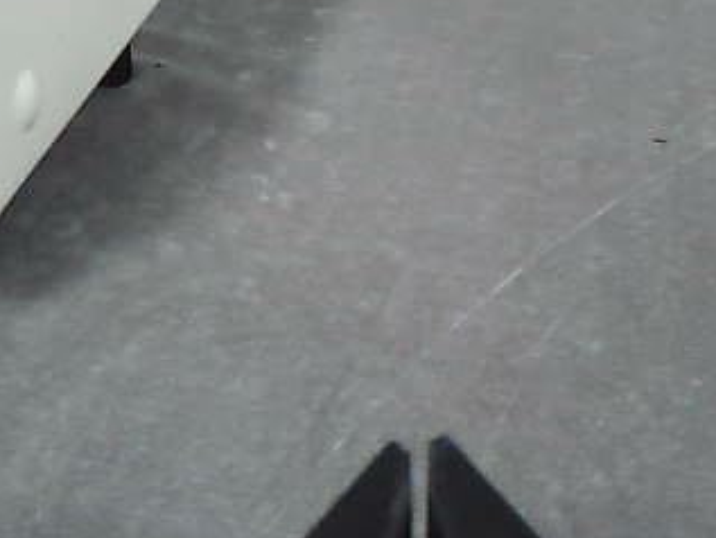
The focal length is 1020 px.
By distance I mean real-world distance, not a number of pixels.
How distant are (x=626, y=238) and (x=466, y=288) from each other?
7.3 cm

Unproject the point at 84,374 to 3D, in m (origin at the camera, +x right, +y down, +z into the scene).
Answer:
(-0.080, 0.031, 0.305)

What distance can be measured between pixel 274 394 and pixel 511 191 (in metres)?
0.15

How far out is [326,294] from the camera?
0.34 m

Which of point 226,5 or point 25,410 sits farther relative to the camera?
point 226,5

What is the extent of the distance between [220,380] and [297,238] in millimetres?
78

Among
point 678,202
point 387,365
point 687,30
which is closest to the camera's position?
point 387,365

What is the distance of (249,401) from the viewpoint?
29.9 centimetres

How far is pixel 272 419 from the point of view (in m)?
0.29

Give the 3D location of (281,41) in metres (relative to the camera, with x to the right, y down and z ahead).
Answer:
(-0.038, -0.112, 0.501)

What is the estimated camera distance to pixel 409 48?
504 mm

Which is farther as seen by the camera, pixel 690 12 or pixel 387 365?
pixel 690 12

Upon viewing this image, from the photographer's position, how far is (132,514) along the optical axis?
0.868 ft

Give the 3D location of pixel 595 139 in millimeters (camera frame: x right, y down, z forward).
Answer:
(104, -57, 441)

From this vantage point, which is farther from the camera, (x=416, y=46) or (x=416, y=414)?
(x=416, y=46)

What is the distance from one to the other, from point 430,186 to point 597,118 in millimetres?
105

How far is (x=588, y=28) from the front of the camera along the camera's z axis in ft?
1.78

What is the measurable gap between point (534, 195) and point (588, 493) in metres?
0.15

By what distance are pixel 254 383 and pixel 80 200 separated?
11.7 cm

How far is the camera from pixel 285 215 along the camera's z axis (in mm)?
378

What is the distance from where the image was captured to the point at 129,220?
369 mm

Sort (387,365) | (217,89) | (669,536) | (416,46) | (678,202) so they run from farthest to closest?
(416,46)
(217,89)
(678,202)
(387,365)
(669,536)

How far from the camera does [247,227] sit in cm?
37.1
